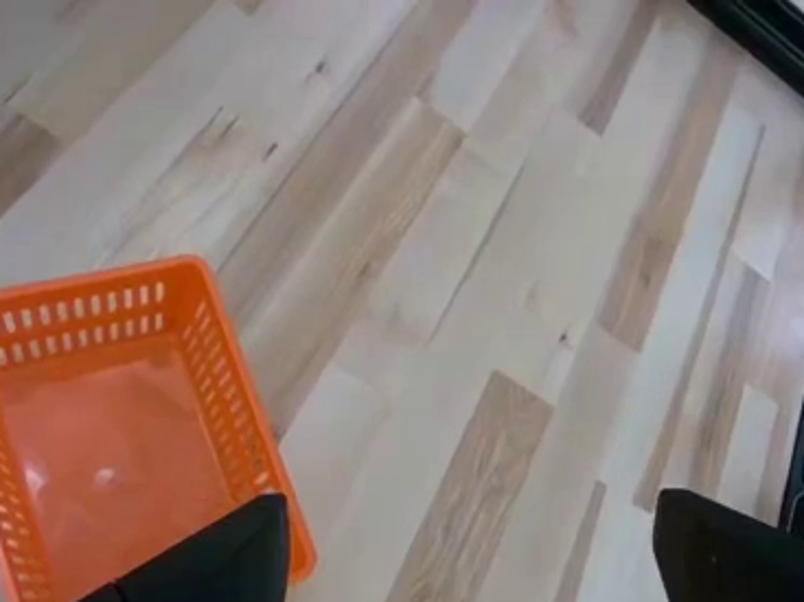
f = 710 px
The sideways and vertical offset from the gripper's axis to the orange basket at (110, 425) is 15.7 cm to the left and 7.5 cm down.
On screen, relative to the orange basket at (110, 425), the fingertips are lower.
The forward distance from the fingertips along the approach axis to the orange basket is 22.6 cm.
